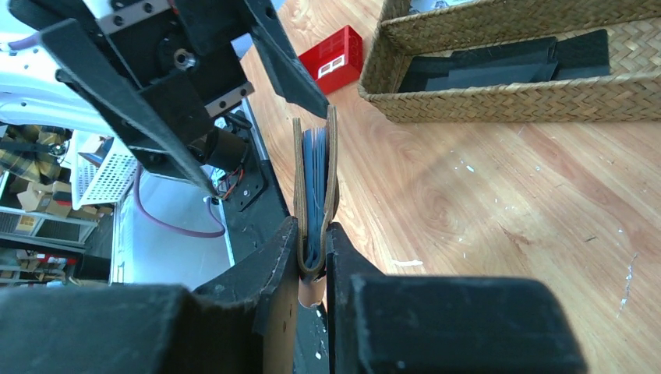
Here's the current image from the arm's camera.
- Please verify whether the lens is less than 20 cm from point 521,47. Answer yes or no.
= no
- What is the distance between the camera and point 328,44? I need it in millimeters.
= 454
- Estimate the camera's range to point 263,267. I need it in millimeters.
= 89
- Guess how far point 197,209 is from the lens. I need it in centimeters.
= 62.8
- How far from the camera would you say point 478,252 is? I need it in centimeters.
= 28.2
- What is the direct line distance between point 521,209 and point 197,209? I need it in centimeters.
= 54.0
